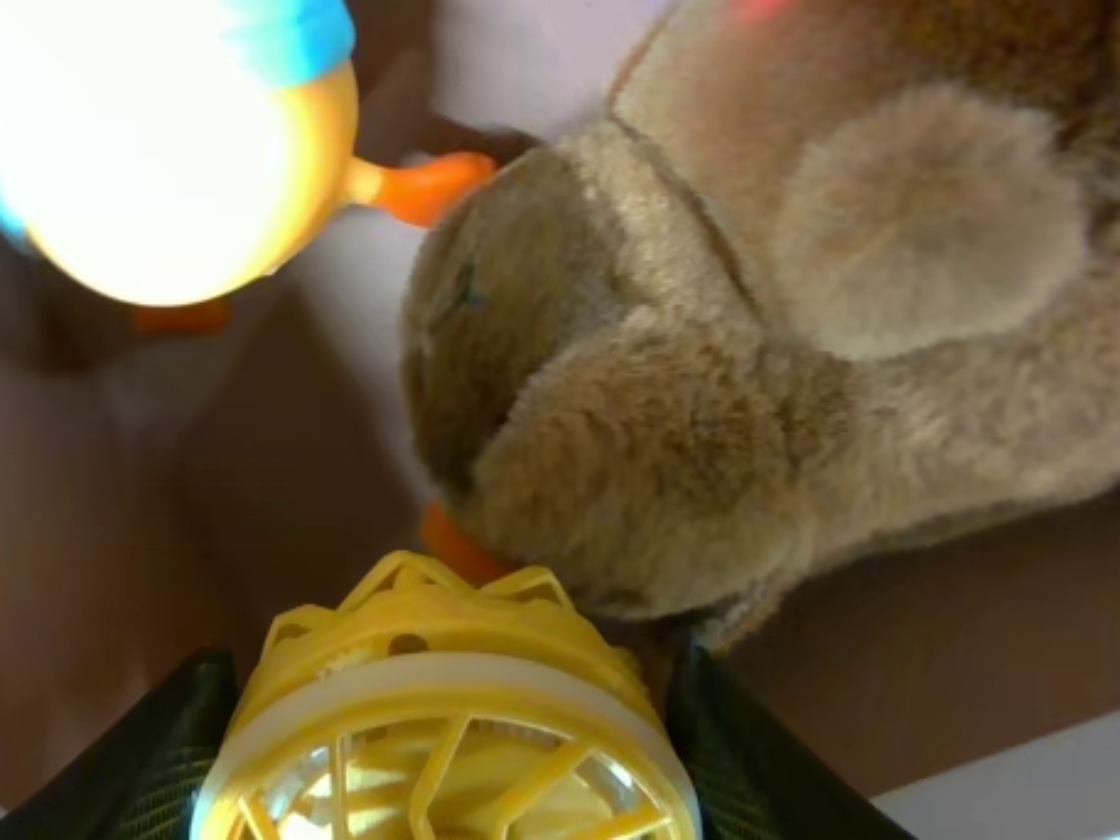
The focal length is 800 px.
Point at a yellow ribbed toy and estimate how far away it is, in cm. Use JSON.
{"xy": [445, 720], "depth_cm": 7.3}
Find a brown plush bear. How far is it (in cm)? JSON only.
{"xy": [824, 315], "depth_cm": 8.2}
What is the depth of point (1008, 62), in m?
0.078
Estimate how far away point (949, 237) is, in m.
0.078
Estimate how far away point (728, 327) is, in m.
0.086
